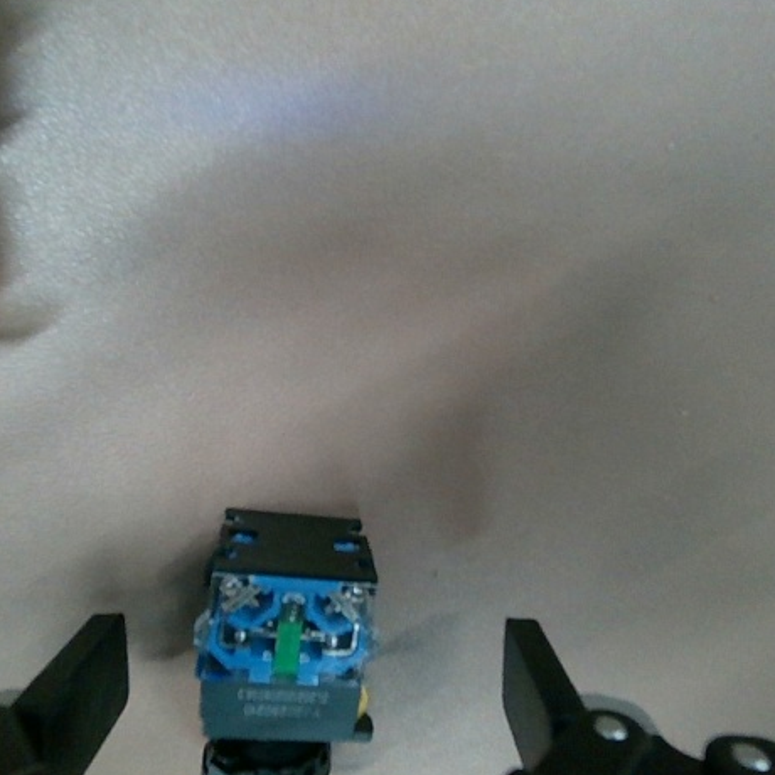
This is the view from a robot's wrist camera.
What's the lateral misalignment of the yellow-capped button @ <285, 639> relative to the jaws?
Left: 5 millimetres

